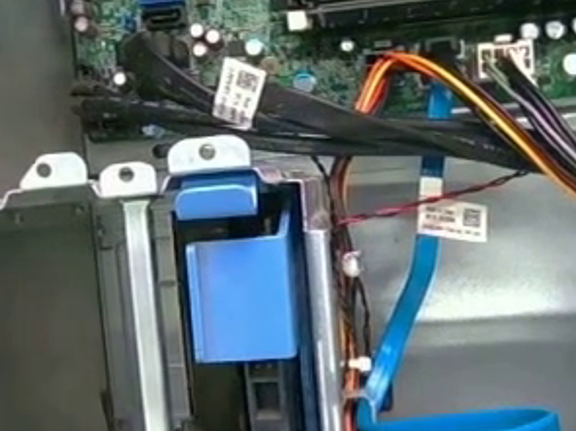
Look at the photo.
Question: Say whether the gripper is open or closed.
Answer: No gripper is visible in the photo, so I can't tell.

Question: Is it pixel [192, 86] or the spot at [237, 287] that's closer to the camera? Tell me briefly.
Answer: The spot at [237, 287], by the look of it.

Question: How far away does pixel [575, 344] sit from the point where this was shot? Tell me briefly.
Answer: Looks like 31.6 cm.

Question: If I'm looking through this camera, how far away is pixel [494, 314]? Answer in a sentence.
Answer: It's about 31.9 cm away.

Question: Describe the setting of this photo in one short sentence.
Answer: It is the inside of an opened computer case with a grey metal surface.

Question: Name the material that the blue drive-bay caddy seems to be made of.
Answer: Plastic

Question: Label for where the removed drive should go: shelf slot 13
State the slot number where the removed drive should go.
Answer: Slot 13

